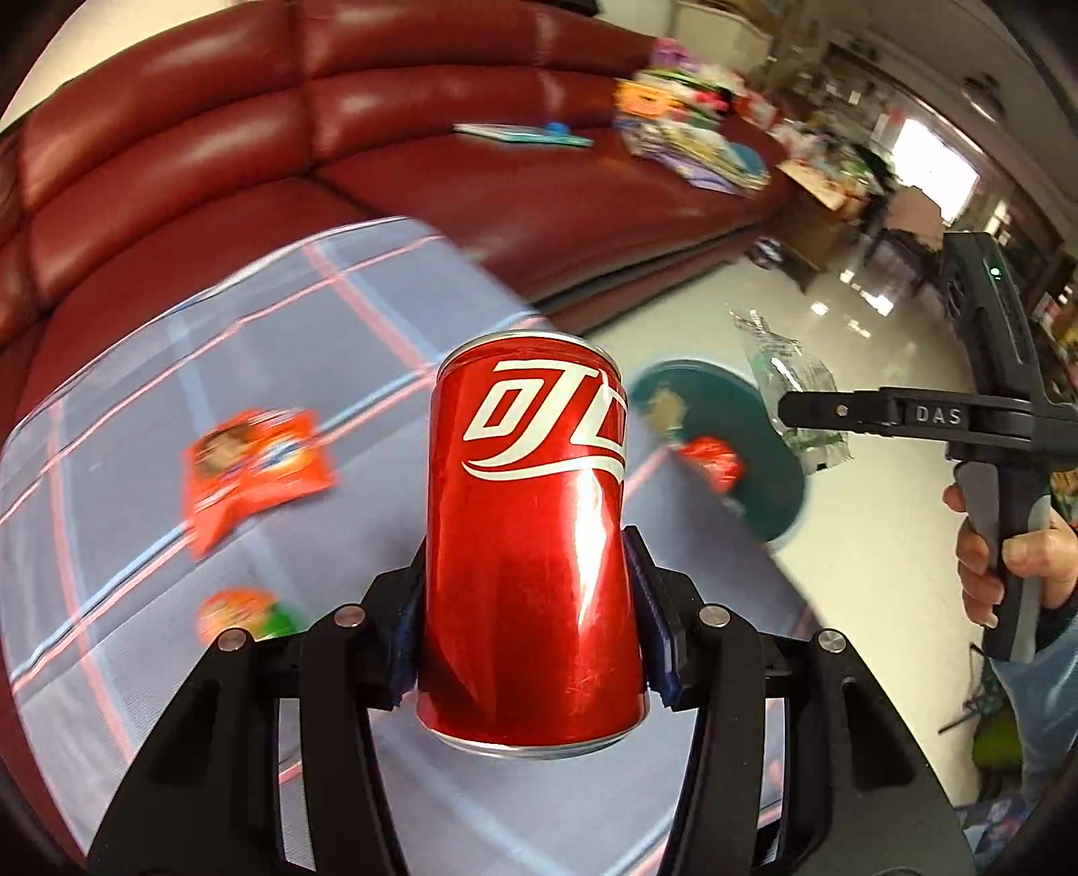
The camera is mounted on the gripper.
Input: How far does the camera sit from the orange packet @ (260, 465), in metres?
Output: approx. 0.200 m
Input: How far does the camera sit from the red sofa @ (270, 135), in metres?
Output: approx. 0.565 m
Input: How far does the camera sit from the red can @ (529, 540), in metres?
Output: approx. 0.083 m
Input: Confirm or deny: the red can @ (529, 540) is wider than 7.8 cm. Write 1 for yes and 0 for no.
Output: 0
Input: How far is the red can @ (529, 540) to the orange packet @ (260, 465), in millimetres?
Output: approx. 195 mm
